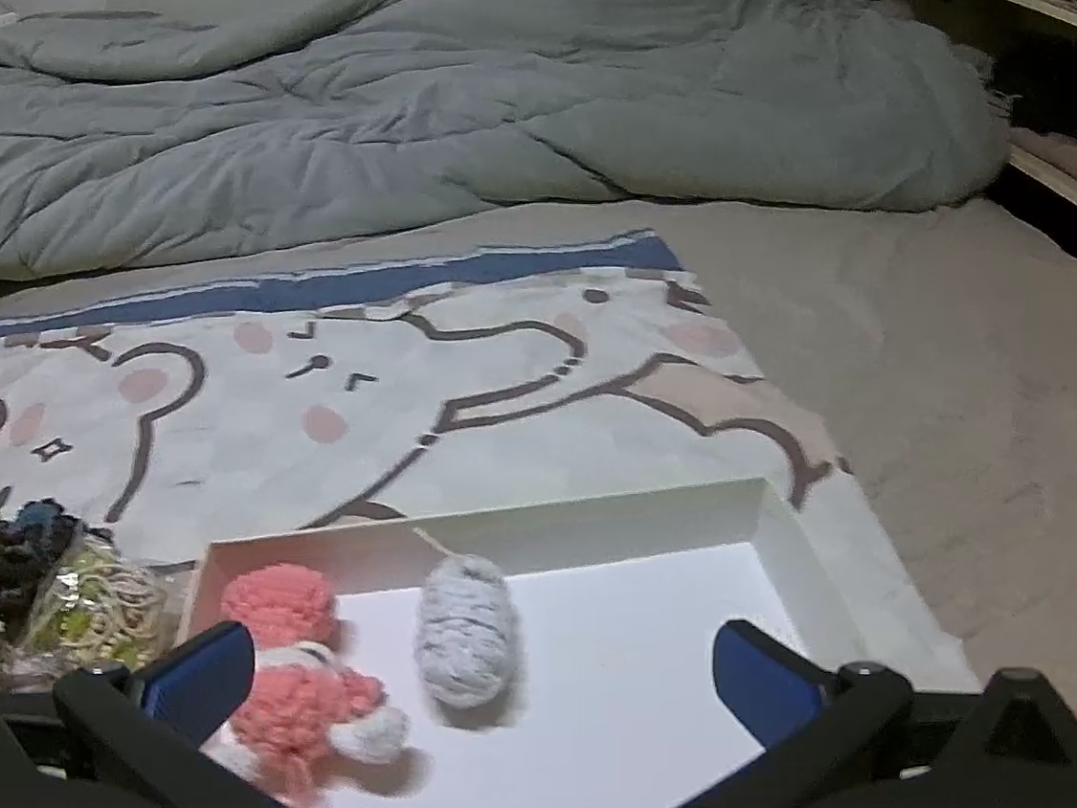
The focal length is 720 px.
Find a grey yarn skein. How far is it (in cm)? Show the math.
Pixel: (468, 642)
Edges: (415, 634), (520, 634)
Span in pixels = 520 - 415 = 105 px
True span: about 5.0 cm
Depth = focal length * true span / span in pixels = 720 * 5.0 / 105 = 34.3 cm
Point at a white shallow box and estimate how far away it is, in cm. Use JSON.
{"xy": [779, 541], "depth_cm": 37.5}
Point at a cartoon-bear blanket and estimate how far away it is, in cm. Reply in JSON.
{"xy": [302, 409], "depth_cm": 52.0}
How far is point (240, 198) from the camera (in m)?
0.735
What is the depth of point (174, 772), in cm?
6.2
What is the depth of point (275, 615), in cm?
32.9
